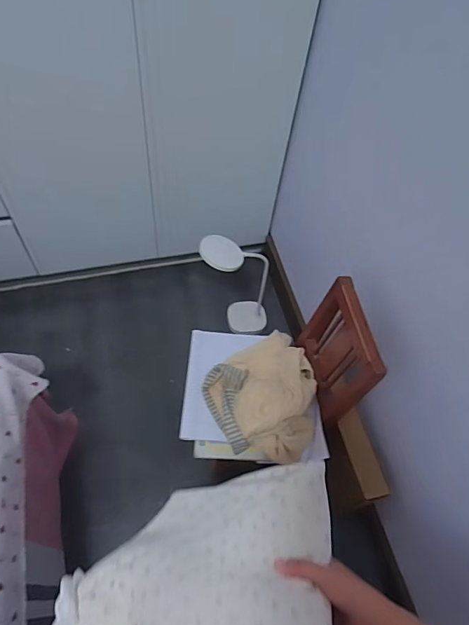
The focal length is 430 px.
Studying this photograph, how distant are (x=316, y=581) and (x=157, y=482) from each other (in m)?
0.998

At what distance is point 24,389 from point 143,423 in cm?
54.7

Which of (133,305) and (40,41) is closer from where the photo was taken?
(40,41)

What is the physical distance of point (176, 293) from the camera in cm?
158.0

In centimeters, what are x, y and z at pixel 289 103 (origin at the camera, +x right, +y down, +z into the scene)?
(18.1, -69.6, 145.5)

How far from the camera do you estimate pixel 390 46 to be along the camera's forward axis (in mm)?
821

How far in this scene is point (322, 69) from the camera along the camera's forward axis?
1037mm

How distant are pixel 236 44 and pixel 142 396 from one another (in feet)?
3.885

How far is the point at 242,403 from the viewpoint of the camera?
977 mm

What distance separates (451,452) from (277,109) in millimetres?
1202

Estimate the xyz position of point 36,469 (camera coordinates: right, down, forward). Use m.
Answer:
(-0.514, 0.407, 1.083)

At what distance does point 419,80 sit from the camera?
0.771m

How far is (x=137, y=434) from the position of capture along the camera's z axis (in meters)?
1.417

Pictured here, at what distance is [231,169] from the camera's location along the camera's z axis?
161.8 centimetres

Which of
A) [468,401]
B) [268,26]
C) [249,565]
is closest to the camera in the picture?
[249,565]

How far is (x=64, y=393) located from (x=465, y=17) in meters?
1.428

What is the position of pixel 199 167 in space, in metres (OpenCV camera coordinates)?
(-0.132, -0.537, 1.610)

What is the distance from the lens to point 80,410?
4.735ft

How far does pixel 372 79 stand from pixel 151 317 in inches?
38.69

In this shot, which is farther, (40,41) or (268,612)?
(40,41)

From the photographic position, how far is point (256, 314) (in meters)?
1.592

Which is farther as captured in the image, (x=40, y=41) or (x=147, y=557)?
(x=40, y=41)

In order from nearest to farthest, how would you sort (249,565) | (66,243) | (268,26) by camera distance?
(249,565), (268,26), (66,243)
